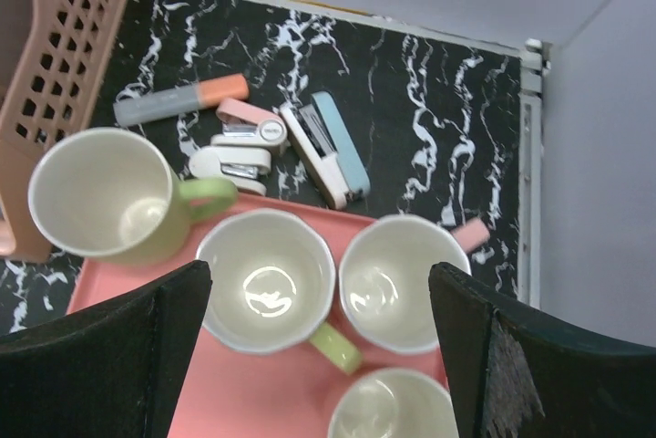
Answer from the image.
For alignment with the gripper, which side of the frame should the pink tray near (x=252, y=396) be shifted toward? Right
gripper needs to avoid the yellow mug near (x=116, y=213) — move left or right? Right
Is 0.06 m forward too far, in the sense that the gripper's fingertips would go past the yellow mug? Answer yes or no. No
In the frame, which way do you look from the pink tray near (x=252, y=396) to find the yellow mug: down or up? Up
